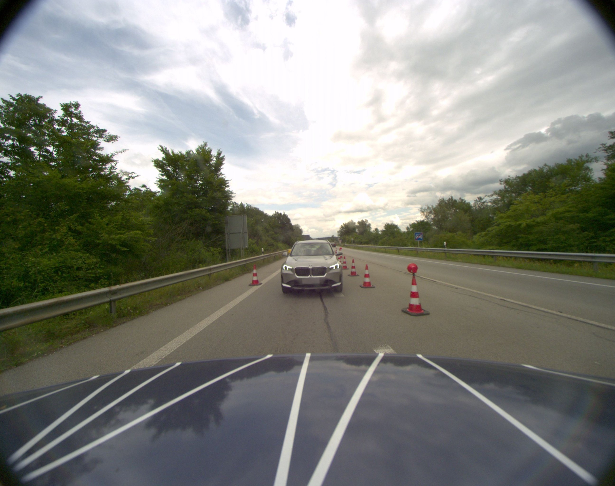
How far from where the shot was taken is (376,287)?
740 cm

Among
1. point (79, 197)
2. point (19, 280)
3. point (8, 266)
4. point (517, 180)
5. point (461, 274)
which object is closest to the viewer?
point (19, 280)

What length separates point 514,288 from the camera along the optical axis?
22.7ft

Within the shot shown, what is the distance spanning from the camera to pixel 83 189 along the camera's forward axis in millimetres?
6681

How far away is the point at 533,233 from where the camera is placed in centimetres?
1345

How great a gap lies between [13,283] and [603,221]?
24397 millimetres

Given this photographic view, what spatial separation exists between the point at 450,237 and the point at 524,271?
13055mm

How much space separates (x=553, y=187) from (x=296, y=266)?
922 inches

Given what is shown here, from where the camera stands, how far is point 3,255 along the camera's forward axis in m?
5.15

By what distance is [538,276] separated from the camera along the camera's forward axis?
8.51m

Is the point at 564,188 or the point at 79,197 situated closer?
the point at 79,197

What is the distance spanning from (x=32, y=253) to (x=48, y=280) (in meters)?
3.20

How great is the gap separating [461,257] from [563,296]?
38.2ft

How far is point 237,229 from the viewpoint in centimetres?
1579

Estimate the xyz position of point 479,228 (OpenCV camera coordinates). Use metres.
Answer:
(43.45, -4.24, 55.09)

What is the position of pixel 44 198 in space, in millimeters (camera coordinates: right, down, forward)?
(-8093, -1435, 6610)

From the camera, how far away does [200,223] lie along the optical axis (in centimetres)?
1418

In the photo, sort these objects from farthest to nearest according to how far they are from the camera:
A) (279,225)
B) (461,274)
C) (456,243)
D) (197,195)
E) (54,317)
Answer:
(279,225), (456,243), (197,195), (461,274), (54,317)

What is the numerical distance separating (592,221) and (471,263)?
7.18 m

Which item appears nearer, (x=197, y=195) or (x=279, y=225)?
(x=197, y=195)

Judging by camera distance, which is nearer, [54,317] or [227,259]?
[54,317]

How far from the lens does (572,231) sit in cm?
1438

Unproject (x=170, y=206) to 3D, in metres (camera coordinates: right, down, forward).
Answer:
(-9.08, -2.56, 14.17)
